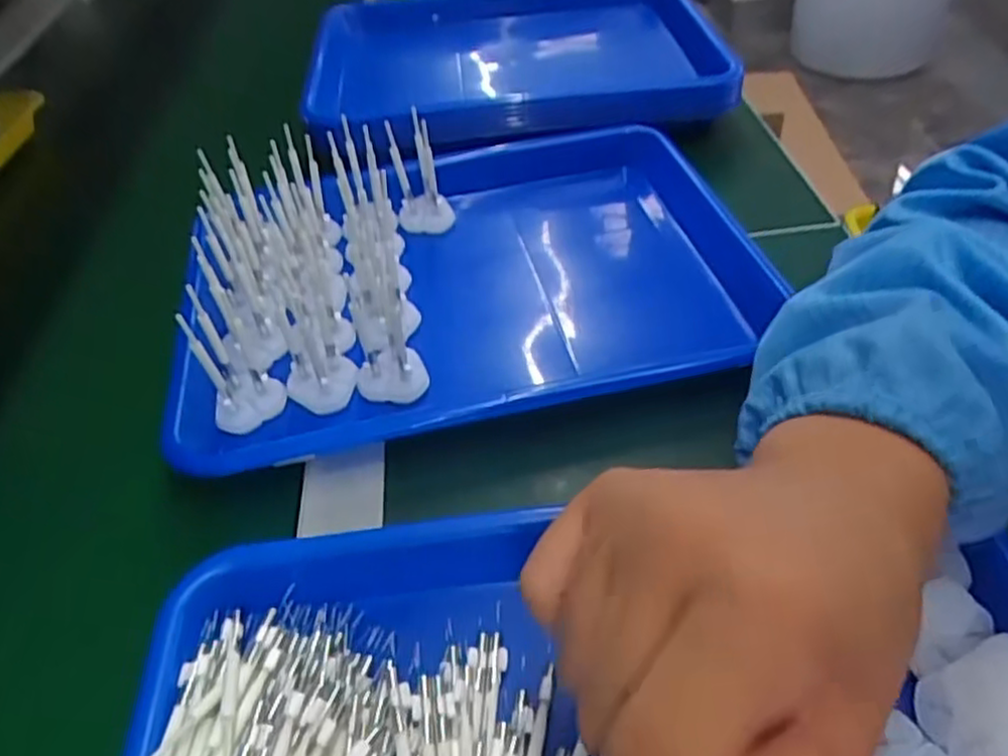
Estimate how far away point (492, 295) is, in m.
0.40
